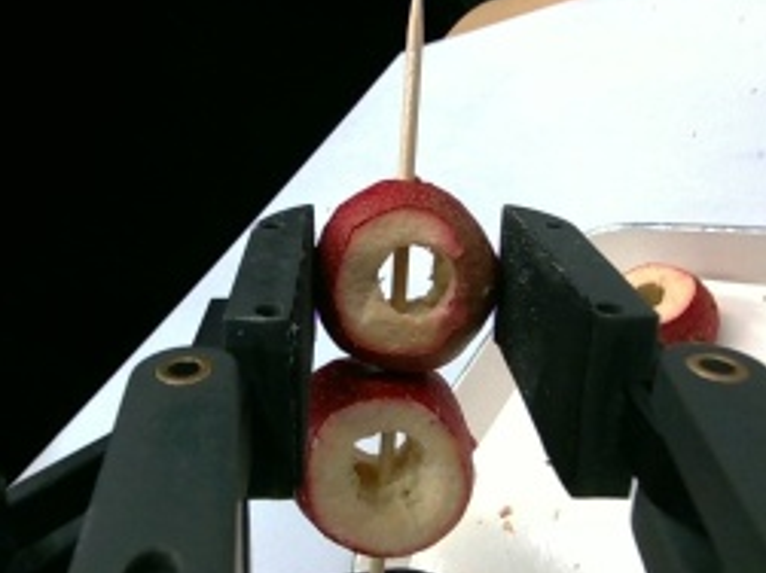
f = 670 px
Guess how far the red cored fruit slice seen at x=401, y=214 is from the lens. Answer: 3.3 inches
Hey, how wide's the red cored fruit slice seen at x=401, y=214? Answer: 0.9 inches
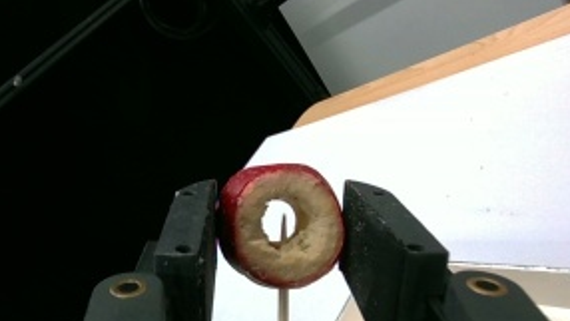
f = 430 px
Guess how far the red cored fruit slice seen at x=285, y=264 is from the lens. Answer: 3.3 inches
